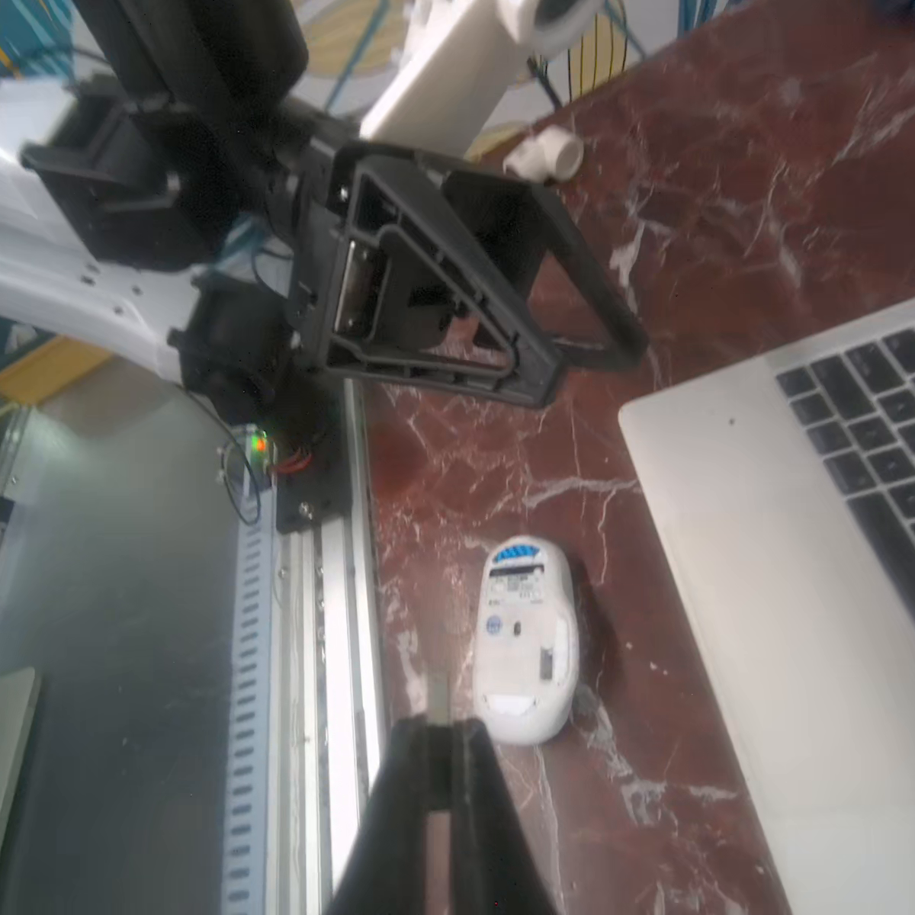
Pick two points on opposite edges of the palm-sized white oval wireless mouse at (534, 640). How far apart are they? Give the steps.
Physical size ≈ 6.2 cm
Edge pixels: (474, 638), (578, 642)
Size in pixels = √((578 - 474)² + (642 - 638)²) = 104 px
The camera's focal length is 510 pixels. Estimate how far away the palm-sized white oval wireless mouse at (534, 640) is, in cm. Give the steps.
Distance from the camera = focal length · physical size / size in pixels = 510 · 6.2 / 104 = 30.4 cm
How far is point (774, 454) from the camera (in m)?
0.299
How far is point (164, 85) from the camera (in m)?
0.202
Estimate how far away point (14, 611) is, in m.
0.571
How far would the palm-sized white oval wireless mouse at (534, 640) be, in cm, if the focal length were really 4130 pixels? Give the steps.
Distance from the camera = focal length · physical size / size in pixels = 4130 · 6.2 / 104 = 246.2 cm
